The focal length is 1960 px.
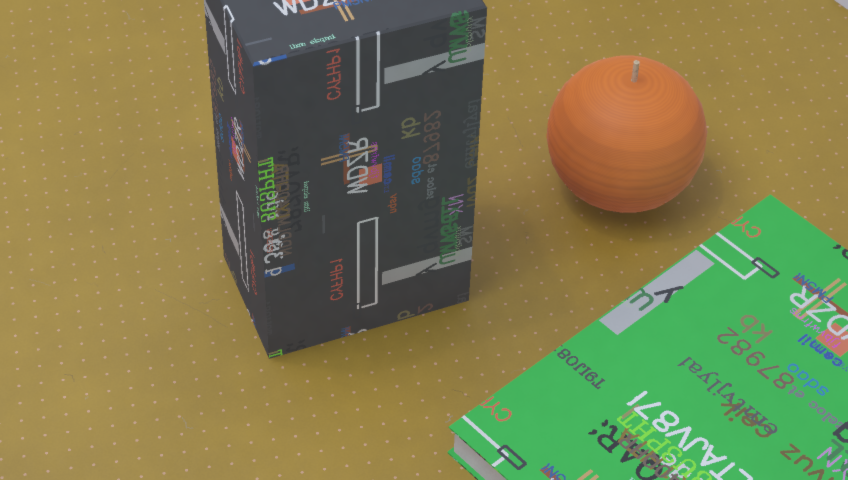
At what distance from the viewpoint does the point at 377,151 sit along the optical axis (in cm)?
72.4

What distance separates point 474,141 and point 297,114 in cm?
7.9

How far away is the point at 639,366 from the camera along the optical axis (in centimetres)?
76.8

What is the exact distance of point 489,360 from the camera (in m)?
0.79

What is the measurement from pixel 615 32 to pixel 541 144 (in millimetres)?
84

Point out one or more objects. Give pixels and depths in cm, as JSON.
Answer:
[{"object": "box", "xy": [345, 159], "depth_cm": 72.0}]

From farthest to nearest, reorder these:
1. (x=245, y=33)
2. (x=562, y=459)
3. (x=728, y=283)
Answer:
(x=728, y=283) → (x=562, y=459) → (x=245, y=33)

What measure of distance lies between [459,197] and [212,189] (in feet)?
0.45

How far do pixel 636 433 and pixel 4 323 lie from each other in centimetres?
25.9

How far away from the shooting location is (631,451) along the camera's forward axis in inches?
29.15

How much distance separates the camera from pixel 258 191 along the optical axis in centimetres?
71.7

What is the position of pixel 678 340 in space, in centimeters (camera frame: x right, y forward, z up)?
(10.1, 77.7, -4.0)

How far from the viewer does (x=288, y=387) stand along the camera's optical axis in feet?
2.56

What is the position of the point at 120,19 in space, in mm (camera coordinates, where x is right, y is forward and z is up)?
(-143, 923, 104)

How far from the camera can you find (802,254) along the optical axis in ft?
2.66

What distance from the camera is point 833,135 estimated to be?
34.73 inches

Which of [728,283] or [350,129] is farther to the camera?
[728,283]

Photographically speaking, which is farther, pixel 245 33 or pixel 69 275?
pixel 69 275
